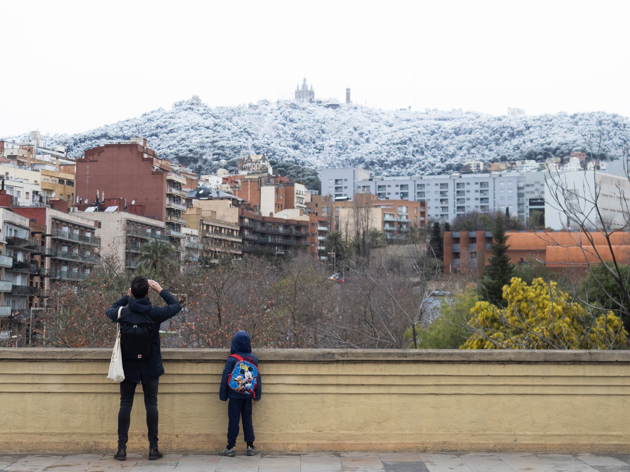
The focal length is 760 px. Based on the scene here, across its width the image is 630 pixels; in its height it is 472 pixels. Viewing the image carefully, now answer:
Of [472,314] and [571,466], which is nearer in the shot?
[571,466]

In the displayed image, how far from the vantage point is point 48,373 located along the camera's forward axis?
7.92 m

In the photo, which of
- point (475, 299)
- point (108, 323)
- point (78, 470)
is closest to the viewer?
point (78, 470)

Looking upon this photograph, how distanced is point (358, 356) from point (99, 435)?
2824 mm

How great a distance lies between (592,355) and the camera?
7916 millimetres

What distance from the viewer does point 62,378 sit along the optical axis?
793cm

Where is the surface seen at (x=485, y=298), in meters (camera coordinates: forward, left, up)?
(55.59, -12.49, -4.62)

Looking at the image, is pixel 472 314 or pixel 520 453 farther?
pixel 472 314

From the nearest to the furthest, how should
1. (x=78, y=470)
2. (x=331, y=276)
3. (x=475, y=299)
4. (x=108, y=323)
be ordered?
(x=78, y=470)
(x=108, y=323)
(x=475, y=299)
(x=331, y=276)

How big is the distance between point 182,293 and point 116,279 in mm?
3247

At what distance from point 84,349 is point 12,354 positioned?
72cm

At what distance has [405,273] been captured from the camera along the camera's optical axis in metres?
62.8

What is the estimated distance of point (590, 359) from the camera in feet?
26.0

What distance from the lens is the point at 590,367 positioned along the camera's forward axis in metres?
7.93

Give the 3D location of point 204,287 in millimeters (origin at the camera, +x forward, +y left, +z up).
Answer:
(38661, 5650, -2618)

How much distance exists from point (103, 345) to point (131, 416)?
863 inches

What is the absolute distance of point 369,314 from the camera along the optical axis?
3920 centimetres

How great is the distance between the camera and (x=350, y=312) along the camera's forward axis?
128 feet

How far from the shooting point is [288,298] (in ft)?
130

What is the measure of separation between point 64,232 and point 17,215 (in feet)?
24.5

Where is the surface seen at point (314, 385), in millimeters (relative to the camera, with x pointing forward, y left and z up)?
(7961, 9, -1577)

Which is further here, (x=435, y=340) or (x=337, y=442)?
(x=435, y=340)

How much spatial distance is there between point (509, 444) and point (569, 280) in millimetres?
36228
